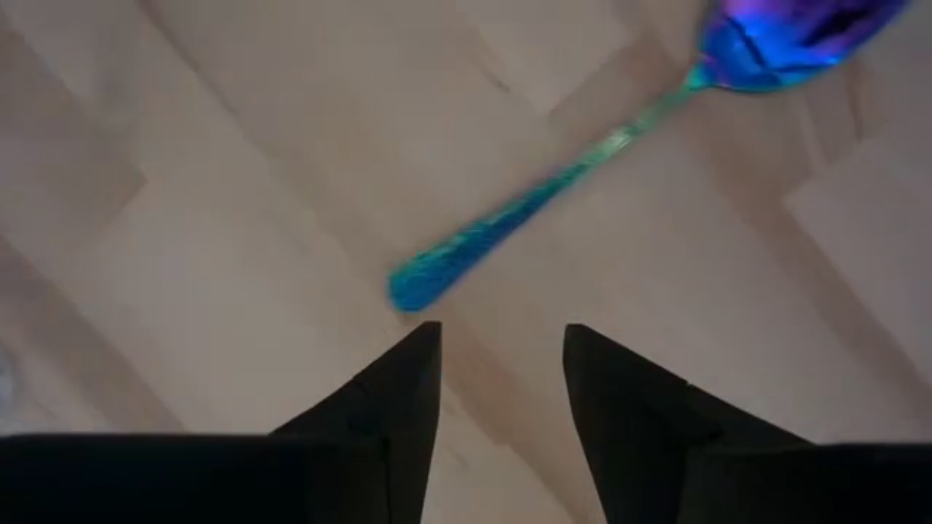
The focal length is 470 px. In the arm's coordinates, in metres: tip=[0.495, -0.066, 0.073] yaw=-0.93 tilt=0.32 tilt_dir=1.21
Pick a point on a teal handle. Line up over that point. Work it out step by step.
Teal handle: pixel (584, 160)
Going straight down, the gripper lands at: (529, 299)
Error right in the picture ≈ 0.020 m
Error up in the picture ≈ 0.052 m
Picture right, in the arm's axes = (cos(yaw), sin(yaw)) = (cos(-0.93), sin(-0.93)) = (0.598, -0.802)
Picture up, in the arm's axes = (-sin(yaw), cos(yaw)) = (0.802, 0.598)
Move = error right × picture right + error up × picture up = 0.020 × (0.598, -0.802) + 0.052 × (0.802, 0.598) = (0.054, 0.015) m
Goal = tip + move = (0.495, -0.066) + (0.054, 0.015) = (0.549, -0.051) m
Length of the move = √(0.054² + 0.015²) = 0.056 m
Lined up already (within 0.02 m)? 0.056 ≥ 0.02, so no
